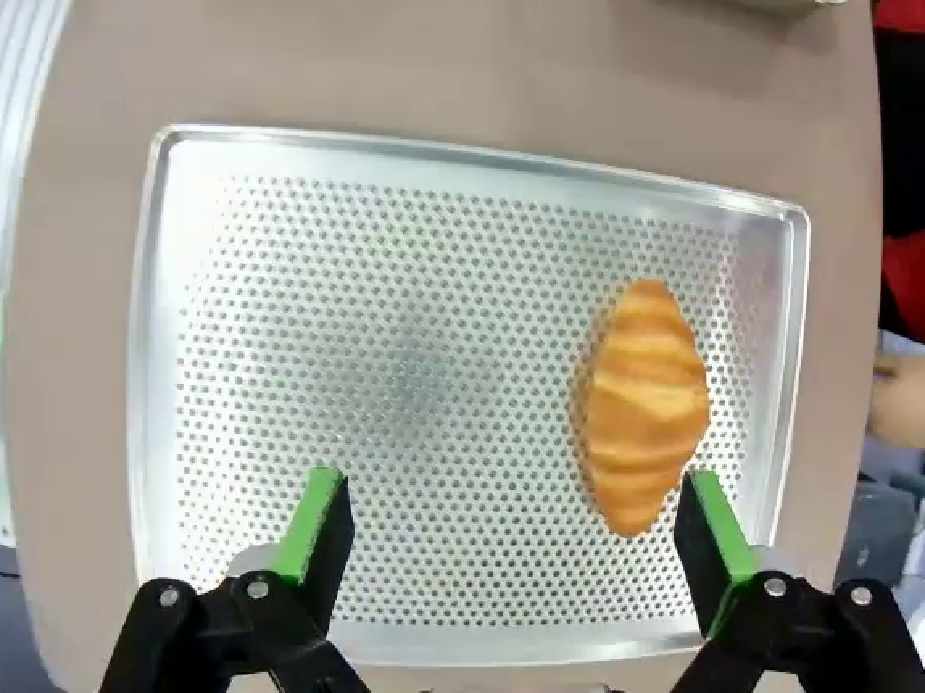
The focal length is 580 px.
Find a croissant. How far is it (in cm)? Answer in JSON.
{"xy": [642, 403], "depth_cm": 29.0}
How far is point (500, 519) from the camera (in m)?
0.33
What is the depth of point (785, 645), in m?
0.08
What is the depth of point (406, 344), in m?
0.32
